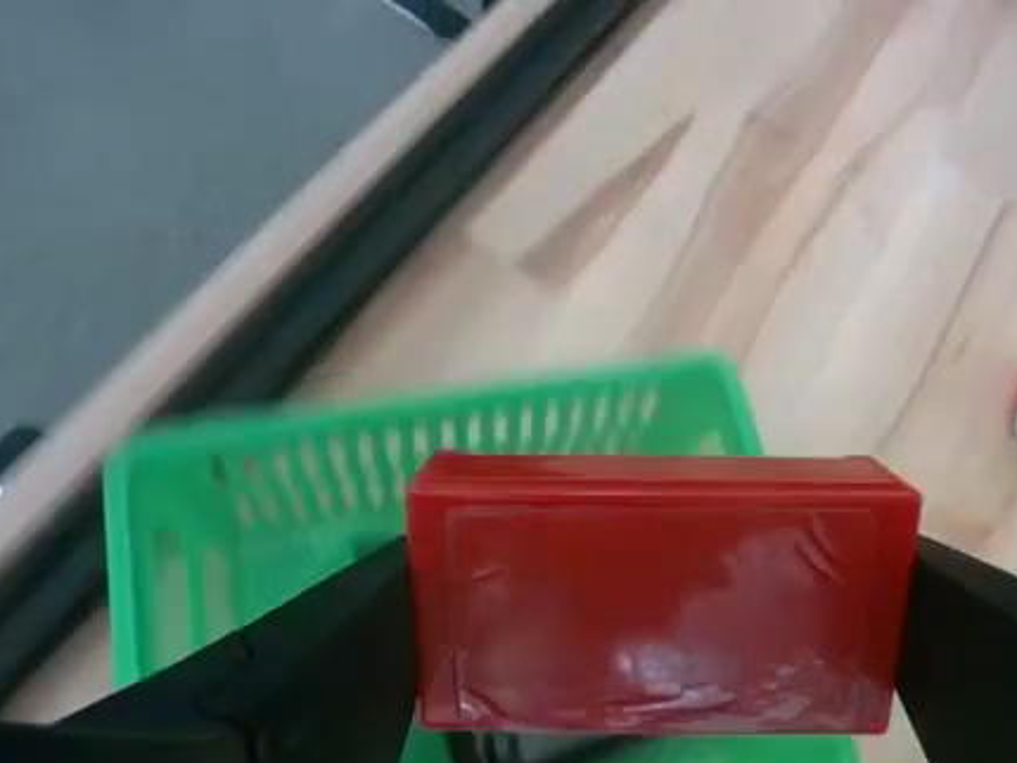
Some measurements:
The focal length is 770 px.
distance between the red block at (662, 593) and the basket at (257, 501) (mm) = 149
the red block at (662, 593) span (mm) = 60
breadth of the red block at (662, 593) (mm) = 34
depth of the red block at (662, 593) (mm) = 91
